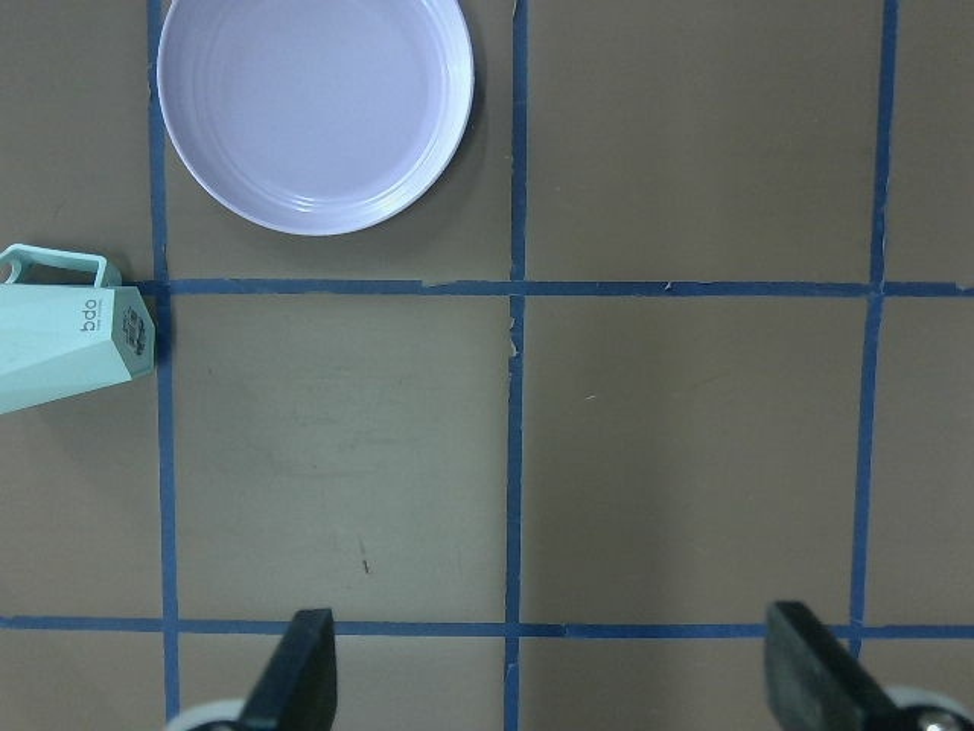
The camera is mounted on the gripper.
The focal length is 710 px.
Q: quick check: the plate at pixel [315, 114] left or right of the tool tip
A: left
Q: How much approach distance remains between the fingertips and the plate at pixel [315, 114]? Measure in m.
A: 0.327 meters
